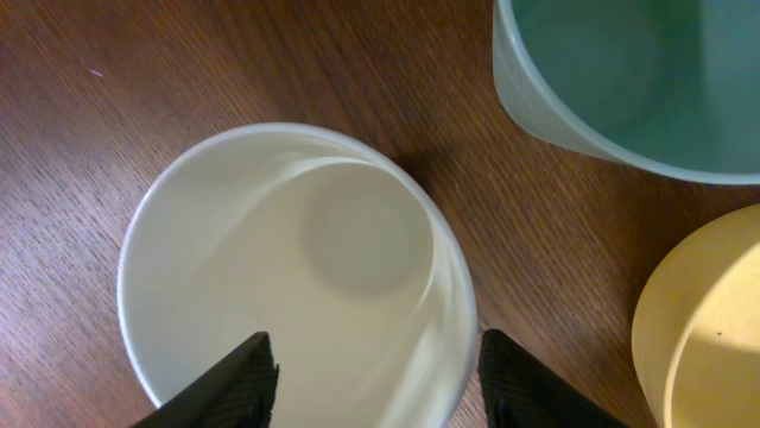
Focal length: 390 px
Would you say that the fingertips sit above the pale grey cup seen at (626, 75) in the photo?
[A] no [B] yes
[A] no
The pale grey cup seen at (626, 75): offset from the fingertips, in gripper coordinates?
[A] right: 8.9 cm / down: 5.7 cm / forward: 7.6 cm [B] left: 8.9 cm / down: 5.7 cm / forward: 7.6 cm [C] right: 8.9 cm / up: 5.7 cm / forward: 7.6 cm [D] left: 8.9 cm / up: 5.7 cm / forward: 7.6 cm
[C] right: 8.9 cm / up: 5.7 cm / forward: 7.6 cm
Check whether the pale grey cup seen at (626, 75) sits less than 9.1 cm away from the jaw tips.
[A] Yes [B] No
[B] No
